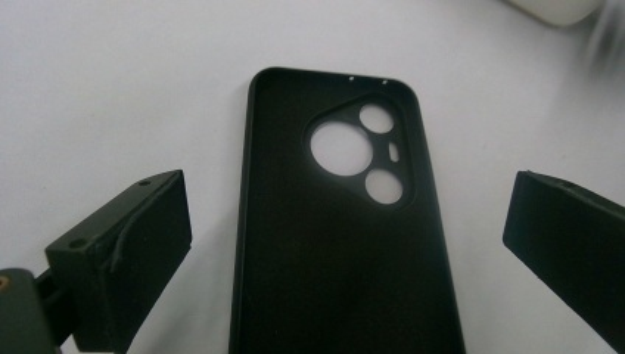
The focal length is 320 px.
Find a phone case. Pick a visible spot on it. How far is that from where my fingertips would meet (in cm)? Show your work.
Where the fingertips would meet: at (341, 182), depth ≈ 11.2 cm
Phone case: at (344, 286), depth ≈ 11.8 cm
Ahead = object depth − fingertip depth = 11.8 − 11.2 = 0.6 cm
Right of the fingertips ≈ 0.2 cm
Down from the fingertips ≈ 3.8 cm
Straight-line distance = √(ahead² + right² + down²) = √(0.6² + 0.2² + 3.8²) = 3.9 cm
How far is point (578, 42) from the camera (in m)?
0.221
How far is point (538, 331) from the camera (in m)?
0.127
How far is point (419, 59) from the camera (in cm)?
18.4
